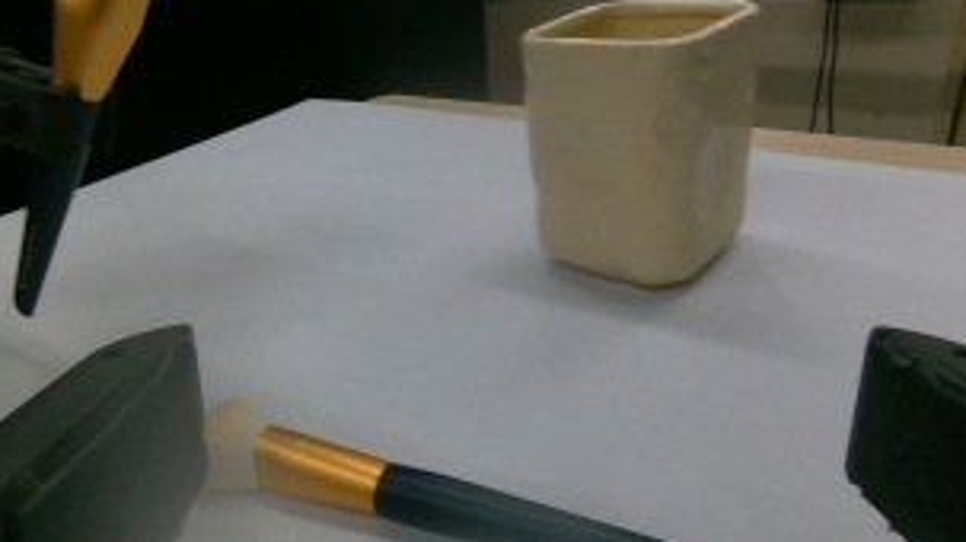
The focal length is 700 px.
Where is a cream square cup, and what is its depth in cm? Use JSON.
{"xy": [645, 141], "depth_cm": 27.1}
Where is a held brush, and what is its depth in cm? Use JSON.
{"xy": [90, 20], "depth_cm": 22.7}
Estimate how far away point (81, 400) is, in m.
0.070
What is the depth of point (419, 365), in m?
0.285
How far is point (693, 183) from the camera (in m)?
0.281
